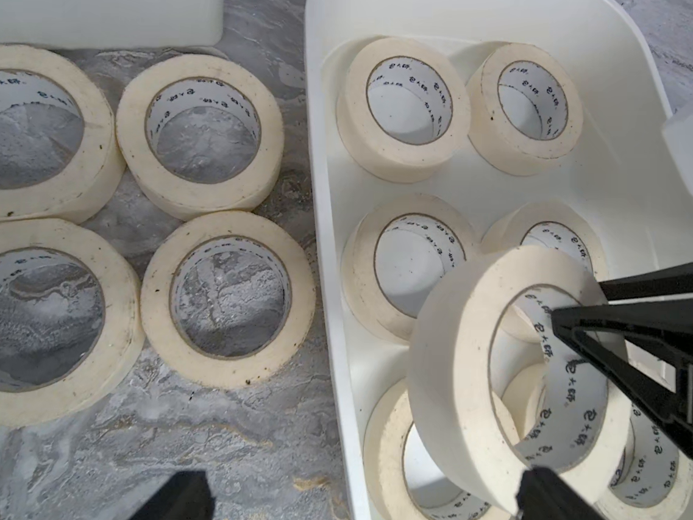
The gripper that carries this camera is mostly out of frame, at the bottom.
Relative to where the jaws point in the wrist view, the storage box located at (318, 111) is 50 millimetres up.
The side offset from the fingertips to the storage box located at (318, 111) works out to 29 millimetres to the left.
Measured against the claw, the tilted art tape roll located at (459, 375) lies right.
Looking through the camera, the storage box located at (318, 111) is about 264 millimetres away.
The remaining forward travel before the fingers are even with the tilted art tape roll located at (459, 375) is 92 millimetres.
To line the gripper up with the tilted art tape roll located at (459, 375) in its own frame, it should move 46 millimetres to the right and 47 millimetres down.
